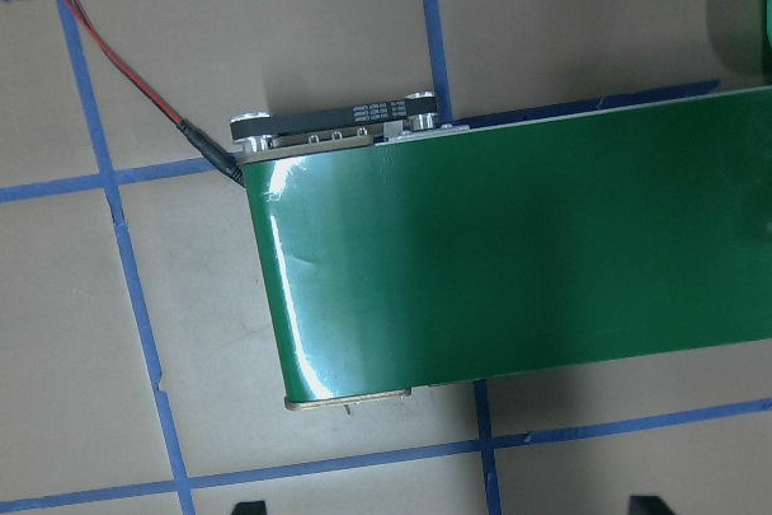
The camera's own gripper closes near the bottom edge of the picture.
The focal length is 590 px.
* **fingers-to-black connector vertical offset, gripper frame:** Up 5.3 inches.
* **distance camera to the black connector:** 15.8 inches.
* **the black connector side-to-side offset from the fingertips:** Left 5.7 inches.
